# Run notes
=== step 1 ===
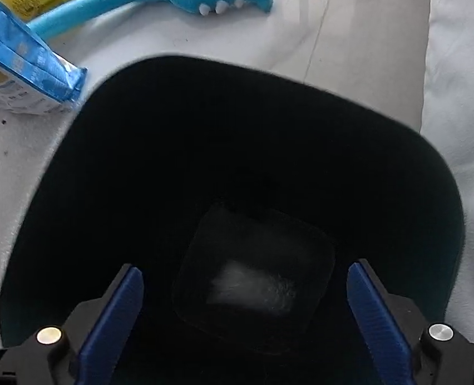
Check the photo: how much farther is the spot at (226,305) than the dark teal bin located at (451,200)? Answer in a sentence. The spot at (226,305) is more remote from the camera than the dark teal bin located at (451,200) by 24.6 cm.
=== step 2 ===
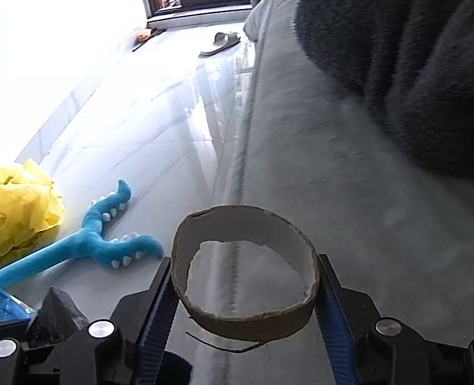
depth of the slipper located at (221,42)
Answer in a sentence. The picture puts the slipper located at (221,42) at a depth of 159.2 cm.
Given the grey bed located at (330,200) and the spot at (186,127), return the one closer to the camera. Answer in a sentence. In the comparison between the grey bed located at (330,200) and the spot at (186,127), the closer to the camera is the grey bed located at (330,200).
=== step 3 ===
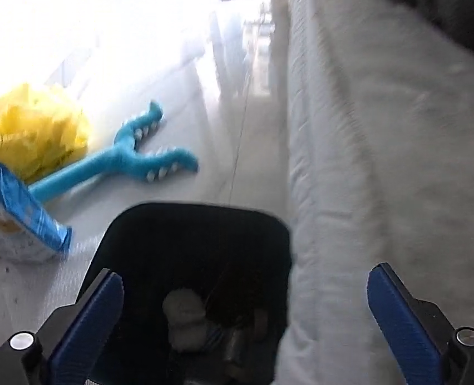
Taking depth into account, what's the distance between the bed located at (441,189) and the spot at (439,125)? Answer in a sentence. Taking depth into account, the bed located at (441,189) and the spot at (439,125) are 6.0 cm apart.
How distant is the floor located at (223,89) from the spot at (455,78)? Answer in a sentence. The spot at (455,78) and the floor located at (223,89) sit about 82.0 cm from each other.
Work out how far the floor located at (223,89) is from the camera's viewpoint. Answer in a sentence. The distance between the lens and the floor located at (223,89) is 99.9 cm.
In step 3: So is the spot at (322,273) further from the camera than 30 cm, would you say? no
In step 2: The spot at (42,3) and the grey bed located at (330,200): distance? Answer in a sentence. The straight-line distance between the spot at (42,3) and the grey bed located at (330,200) is 137.8 cm.
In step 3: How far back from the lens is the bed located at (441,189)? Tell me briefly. The bed located at (441,189) sits 17.3 cm from the camera.
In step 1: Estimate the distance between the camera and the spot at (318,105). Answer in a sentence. The picture puts the spot at (318,105) at a depth of 17.1 cm.
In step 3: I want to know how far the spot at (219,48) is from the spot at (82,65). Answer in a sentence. The spot at (219,48) and the spot at (82,65) are 57.5 cm apart.
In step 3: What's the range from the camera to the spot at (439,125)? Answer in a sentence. The spot at (439,125) has a depth from the camera of 20.5 cm.
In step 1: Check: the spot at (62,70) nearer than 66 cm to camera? yes
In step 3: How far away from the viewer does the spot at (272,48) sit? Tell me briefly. The spot at (272,48) is at a depth of 112.7 cm.
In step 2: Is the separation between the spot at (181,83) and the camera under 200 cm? yes
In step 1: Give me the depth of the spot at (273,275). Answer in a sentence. In camera coordinates, the spot at (273,275) has a depth of 38.8 cm.
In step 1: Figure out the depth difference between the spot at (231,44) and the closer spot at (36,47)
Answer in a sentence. With the spot at (36,47) set to zero depth, the spot at (231,44) sits at 10.9 cm.
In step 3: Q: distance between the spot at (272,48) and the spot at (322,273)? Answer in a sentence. The distance from the spot at (272,48) to the spot at (322,273) is 107.3 cm.
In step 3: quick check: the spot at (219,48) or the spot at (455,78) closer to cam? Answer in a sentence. Of the spot at (455,78) and the spot at (219,48), the one nearer the lens is the spot at (455,78).
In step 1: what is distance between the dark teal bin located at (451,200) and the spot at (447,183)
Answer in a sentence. In the real scene, the dark teal bin located at (451,200) and the spot at (447,183) are separated by 0.9 cm, point to point.
